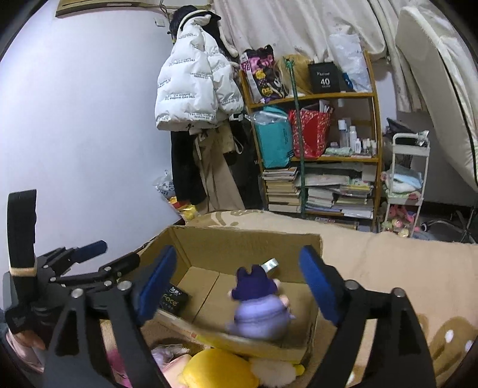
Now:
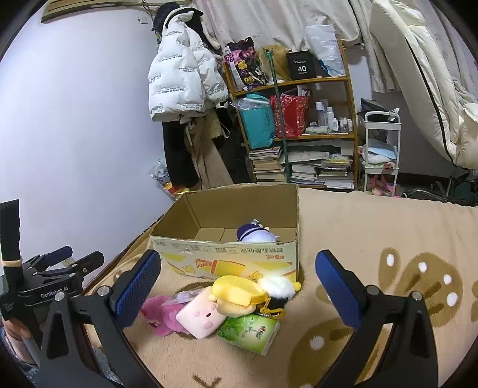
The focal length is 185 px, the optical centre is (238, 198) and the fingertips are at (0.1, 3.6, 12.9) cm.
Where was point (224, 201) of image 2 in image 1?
[220, 242]
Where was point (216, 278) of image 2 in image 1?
[198, 343]
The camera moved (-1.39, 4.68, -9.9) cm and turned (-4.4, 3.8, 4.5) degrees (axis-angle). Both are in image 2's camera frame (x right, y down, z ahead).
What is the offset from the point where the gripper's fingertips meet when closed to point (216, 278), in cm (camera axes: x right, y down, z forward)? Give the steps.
Same point in image 1: (198, 343)
Lens distortion: too large to triangulate
Estimated depth ≈ 31.3 cm
Right of the camera ≈ -4.1 cm
Down from the camera ≈ 14.5 cm
Offset = (right, down, depth) - fingertips = (-4.1, 14.5, 31.3) - (0.1, 3.6, 12.9) = (-4.2, 10.9, 18.4) cm
Would the fingertips close on that exact spot? no
